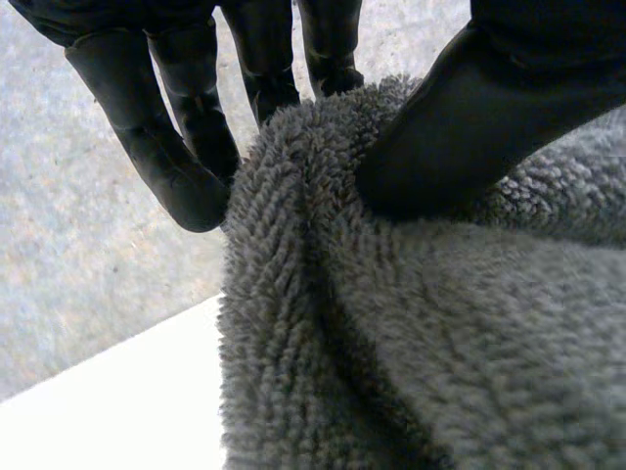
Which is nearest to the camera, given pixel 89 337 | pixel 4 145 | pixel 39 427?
pixel 39 427

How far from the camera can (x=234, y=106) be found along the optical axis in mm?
581

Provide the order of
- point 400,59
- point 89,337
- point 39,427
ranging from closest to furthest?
point 39,427 < point 89,337 < point 400,59

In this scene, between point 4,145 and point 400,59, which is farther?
point 400,59

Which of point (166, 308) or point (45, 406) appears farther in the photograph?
point (166, 308)

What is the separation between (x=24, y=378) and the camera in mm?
500

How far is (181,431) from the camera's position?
306 mm

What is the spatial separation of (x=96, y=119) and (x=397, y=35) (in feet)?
1.720

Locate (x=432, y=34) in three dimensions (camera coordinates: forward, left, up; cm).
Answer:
(72.8, -22.7, 38.9)

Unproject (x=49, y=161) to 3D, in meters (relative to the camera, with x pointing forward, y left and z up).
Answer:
(0.487, 0.338, 0.099)

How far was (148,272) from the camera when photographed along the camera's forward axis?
55.3cm

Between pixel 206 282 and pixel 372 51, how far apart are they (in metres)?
0.487

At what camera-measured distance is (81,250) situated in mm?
513

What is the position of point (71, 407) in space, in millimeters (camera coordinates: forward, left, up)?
(410, 261, -183)

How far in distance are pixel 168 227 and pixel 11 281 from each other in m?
0.201

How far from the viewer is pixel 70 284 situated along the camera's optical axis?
20.17 inches

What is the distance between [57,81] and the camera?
481 millimetres

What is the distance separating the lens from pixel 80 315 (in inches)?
20.50

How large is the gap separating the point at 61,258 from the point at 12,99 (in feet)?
0.667

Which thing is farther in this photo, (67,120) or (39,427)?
(67,120)

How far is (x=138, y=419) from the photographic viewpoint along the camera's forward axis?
343mm

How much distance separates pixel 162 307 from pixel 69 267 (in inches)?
5.26

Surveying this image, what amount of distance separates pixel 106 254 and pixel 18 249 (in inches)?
3.91
